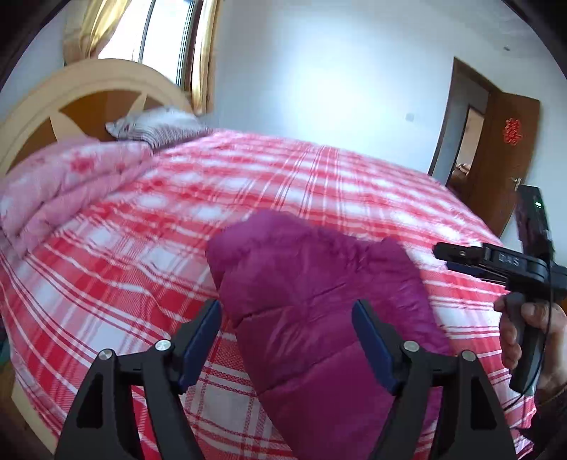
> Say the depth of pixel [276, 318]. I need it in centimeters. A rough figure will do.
18
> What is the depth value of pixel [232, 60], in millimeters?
1645
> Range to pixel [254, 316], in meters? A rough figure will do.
0.18
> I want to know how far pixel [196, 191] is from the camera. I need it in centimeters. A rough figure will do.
51
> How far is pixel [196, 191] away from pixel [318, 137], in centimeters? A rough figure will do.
195
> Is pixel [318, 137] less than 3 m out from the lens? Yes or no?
yes
